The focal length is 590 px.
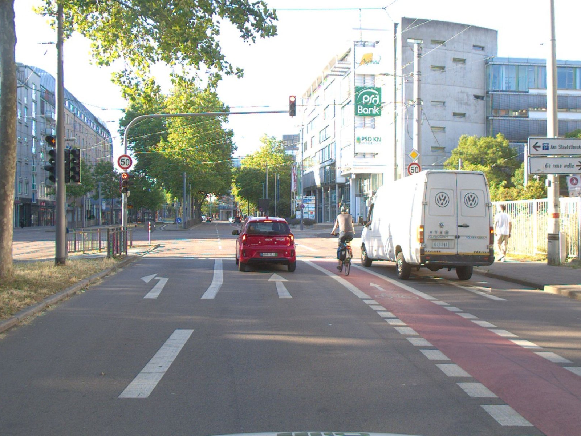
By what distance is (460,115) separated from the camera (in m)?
77.4

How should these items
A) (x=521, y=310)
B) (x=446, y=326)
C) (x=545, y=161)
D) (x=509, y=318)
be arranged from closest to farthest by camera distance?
1. (x=446, y=326)
2. (x=509, y=318)
3. (x=521, y=310)
4. (x=545, y=161)

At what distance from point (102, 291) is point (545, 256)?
14.8 metres

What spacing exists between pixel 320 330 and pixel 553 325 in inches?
145

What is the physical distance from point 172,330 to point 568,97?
8246 centimetres

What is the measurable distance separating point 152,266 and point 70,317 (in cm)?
884

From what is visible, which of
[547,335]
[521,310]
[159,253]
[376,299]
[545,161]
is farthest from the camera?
[159,253]

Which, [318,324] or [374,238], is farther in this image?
[374,238]

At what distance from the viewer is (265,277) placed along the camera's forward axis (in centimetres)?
1476

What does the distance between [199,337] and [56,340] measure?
1.74 meters

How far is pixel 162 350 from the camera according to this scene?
21.7 ft

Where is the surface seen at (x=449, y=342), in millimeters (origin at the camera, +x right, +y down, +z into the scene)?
(1991, 1482, 7342)

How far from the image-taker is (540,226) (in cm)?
2034

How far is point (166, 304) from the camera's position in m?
10.1

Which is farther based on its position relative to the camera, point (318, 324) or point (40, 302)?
point (40, 302)

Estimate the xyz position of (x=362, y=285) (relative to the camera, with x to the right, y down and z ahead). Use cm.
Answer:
(164, 147, 1334)

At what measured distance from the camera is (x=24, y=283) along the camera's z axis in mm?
11086

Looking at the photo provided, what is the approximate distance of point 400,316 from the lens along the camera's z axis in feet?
30.3

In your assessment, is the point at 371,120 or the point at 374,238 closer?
the point at 374,238

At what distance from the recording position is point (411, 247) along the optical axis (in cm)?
1429

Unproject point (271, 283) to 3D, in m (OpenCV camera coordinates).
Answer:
(-0.45, 1.44, 13.50)

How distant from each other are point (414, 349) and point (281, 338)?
65.2 inches

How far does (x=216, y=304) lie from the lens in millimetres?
10371
